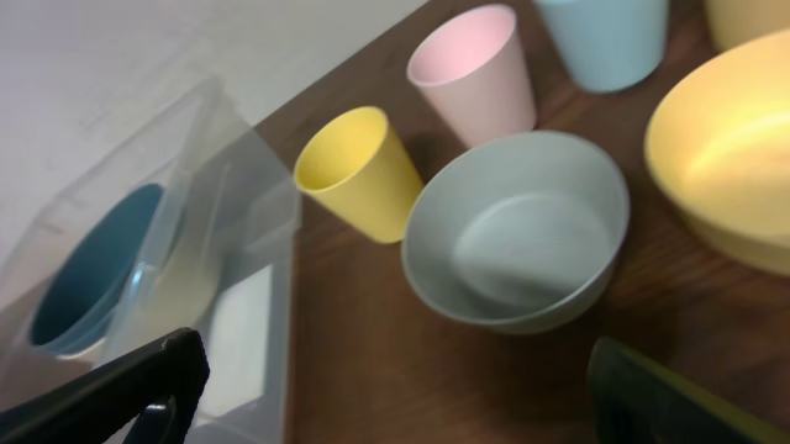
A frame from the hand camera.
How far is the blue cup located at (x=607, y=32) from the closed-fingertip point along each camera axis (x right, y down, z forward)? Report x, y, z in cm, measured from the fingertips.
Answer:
[12.9, -14.7, 14.2]
